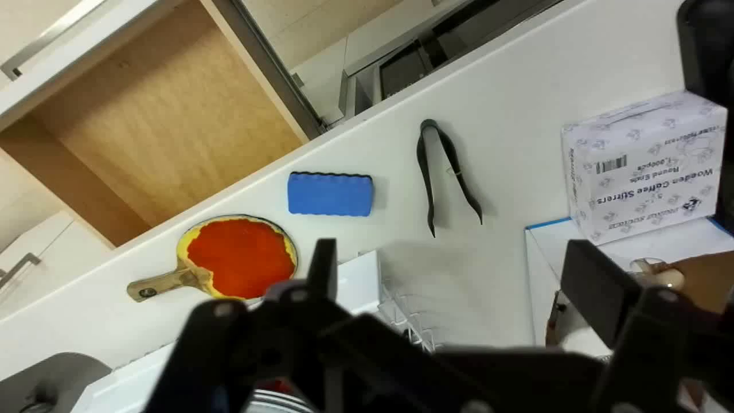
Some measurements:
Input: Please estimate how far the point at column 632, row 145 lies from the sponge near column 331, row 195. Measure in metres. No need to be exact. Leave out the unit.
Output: 0.35
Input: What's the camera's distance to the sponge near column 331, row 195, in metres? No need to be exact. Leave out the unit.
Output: 0.53
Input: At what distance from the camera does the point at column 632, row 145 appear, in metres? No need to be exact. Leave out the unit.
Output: 0.47
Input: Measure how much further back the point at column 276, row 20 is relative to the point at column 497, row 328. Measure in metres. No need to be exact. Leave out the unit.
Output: 0.54
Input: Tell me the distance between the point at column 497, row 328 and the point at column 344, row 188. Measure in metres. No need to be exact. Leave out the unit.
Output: 0.39
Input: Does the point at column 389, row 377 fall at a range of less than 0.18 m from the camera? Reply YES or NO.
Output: YES.
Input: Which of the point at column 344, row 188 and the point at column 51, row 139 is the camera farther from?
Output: point at column 51, row 139
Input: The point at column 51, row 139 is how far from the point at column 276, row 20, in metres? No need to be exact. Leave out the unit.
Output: 0.78
